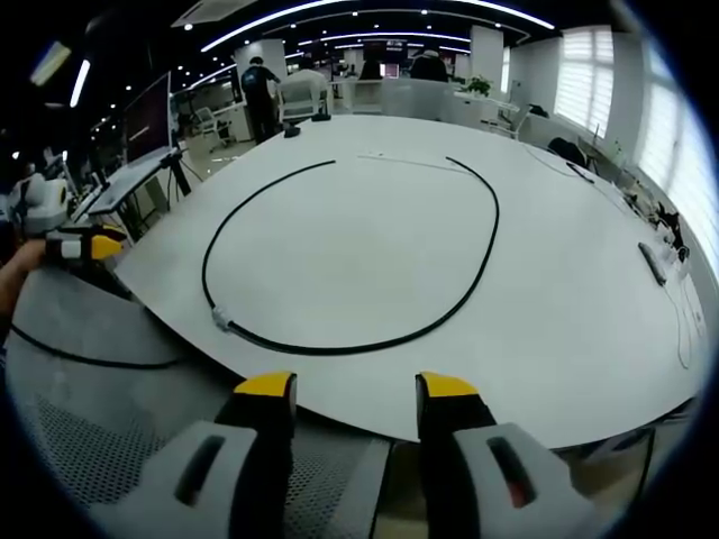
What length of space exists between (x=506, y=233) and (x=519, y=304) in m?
0.156

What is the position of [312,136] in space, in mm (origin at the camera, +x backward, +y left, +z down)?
(-770, 174, -507)

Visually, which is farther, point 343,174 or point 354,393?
point 343,174

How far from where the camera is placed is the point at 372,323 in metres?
0.262

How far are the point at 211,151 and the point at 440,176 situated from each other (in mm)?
4853

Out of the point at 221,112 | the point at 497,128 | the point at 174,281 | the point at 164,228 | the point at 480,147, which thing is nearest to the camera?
the point at 174,281

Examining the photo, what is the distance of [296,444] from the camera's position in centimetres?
17.5

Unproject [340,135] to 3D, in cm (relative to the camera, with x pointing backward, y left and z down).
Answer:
(-75.5, 6.7, -49.5)

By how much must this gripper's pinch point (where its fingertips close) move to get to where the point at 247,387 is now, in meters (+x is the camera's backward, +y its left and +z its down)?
(0.038, 0.053, -0.011)

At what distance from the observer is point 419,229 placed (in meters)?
0.369

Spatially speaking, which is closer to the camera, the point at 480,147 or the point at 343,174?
the point at 343,174

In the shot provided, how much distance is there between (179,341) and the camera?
24.8 centimetres

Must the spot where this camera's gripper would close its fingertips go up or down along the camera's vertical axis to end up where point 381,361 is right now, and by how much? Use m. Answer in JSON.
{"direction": "down", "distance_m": 0.030}

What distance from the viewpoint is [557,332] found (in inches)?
8.91

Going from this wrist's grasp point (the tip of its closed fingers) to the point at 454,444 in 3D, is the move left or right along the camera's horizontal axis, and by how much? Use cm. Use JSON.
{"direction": "right", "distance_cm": 2.6}

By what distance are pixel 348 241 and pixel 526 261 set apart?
0.289 m

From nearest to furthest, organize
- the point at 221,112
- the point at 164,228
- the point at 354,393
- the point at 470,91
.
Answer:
the point at 354,393
the point at 164,228
the point at 470,91
the point at 221,112

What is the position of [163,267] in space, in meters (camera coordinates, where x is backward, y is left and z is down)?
(-0.345, 0.380, -0.009)

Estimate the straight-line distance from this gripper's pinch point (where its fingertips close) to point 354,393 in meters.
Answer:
0.103

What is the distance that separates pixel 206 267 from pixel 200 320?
0.352 feet

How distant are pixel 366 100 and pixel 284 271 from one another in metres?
2.517

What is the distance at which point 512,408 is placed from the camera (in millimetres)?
179

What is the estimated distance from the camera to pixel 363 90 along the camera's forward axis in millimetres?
1981

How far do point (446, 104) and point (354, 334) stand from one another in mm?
1432

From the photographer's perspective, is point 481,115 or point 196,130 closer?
point 481,115

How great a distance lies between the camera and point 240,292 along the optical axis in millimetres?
300

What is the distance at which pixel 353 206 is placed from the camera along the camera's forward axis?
0.422 meters
